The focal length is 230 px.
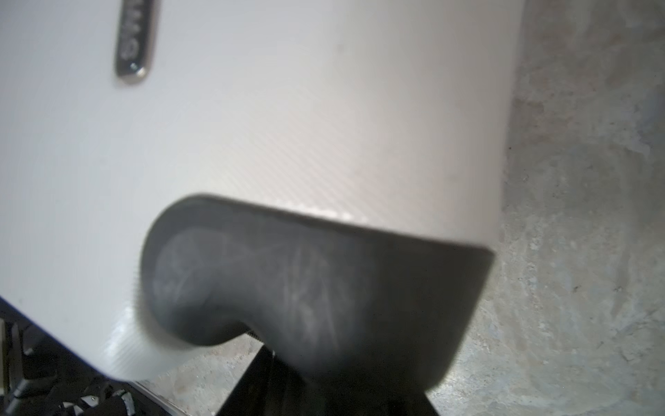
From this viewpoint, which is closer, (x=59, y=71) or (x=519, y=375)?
(x=59, y=71)

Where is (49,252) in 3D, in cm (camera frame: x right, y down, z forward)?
(-8.9, 0.8, 7.7)

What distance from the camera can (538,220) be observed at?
191 millimetres

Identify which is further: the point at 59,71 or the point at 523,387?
the point at 523,387

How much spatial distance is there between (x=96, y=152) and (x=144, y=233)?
3.3cm

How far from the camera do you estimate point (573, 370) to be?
180mm

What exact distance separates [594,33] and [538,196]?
119 millimetres

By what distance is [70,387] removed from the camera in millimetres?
229

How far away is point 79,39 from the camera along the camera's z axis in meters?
0.076

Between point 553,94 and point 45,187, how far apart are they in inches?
12.39

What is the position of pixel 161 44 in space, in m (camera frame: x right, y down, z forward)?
(-0.042, -0.045, 0.062)

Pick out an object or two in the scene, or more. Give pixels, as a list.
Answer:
- black wheel housing (306, 288)

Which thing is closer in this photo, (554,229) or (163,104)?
(163,104)

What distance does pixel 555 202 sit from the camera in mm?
187

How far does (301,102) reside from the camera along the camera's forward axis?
0.047 meters

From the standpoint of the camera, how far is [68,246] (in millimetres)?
73

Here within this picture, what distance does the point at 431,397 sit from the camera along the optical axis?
22.2cm
